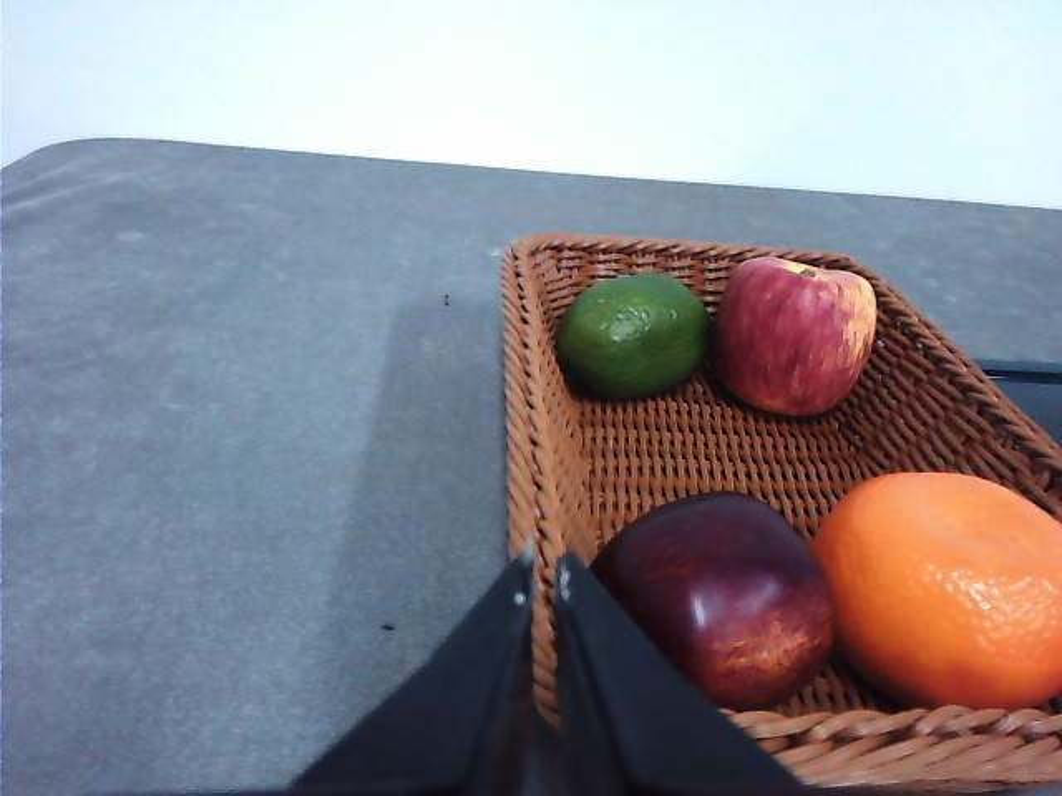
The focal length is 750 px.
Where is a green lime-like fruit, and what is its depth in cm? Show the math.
Location: (633, 335)
Edge pixels: (621, 278), (645, 395)
Size in the image = √((645 - 621)² + (395 - 278)²) = 119 px
True size ≈ 5.6 cm
Depth = focal length · true size / size in the image = 750 · 5.6 / 119 = 35.3 cm
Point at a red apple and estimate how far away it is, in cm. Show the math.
Location: (794, 322)
Edge pixels: (717, 323), (868, 353)
Size in the image = √((868 - 717)² + (353 - 323)²) = 154 px
True size ≈ 6.8 cm
Depth = focal length · true size / size in the image = 750 · 6.8 / 154 = 33.1 cm
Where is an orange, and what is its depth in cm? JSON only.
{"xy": [941, 563], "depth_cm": 21.0}
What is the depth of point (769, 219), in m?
0.66
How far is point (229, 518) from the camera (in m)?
0.29
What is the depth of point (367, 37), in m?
0.64
